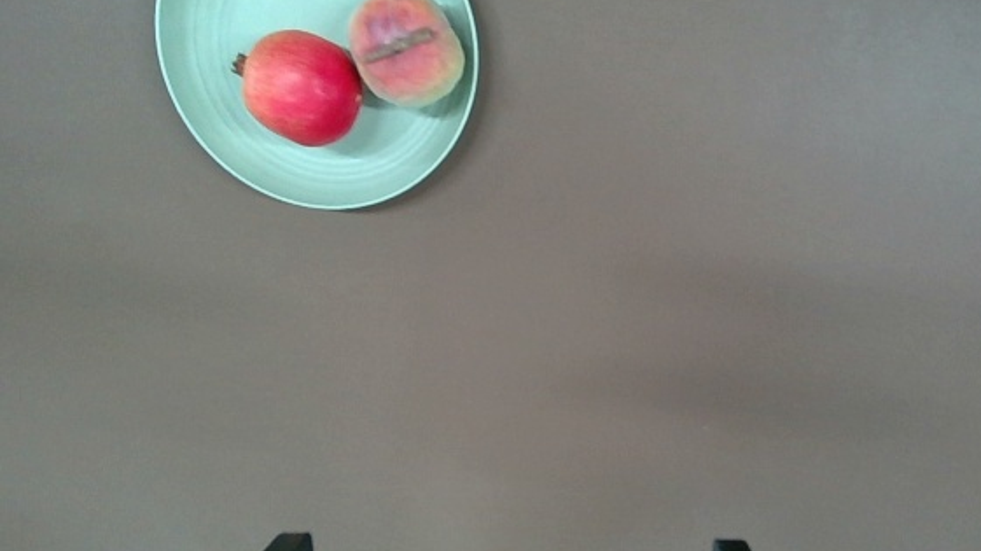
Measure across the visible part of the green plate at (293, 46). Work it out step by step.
Physical size ~ 22.8 cm
Endpoints: (158, 46), (476, 46)
Apparent size = 476 - 158 = 318 px
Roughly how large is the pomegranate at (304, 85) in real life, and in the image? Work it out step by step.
Physical size ~ 7.6 cm
Endpoints: (250, 113), (352, 62)
Apparent size = sqrt((352 - 250)**2 + (113 - 62)**2) = 114 px
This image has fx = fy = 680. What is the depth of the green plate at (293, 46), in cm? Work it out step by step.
Distance from the camera = focal length * physical size / apparent size = 680 * 22.8 / 318 = 48.8 cm
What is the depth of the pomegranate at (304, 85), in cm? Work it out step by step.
Distance from the camera = focal length * physical size / apparent size = 680 * 7.6 / 114 = 45.3 cm
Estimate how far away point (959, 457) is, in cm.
62.7
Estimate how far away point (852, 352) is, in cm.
59.3
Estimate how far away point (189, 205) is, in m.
0.534
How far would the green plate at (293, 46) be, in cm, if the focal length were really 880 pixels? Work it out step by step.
Distance from the camera = focal length * physical size / apparent size = 880 * 22.8 / 318 = 63.1 cm
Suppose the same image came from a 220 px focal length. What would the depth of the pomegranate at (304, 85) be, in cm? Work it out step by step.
Distance from the camera = focal length * physical size / apparent size = 220 * 7.6 / 114 = 14.7 cm
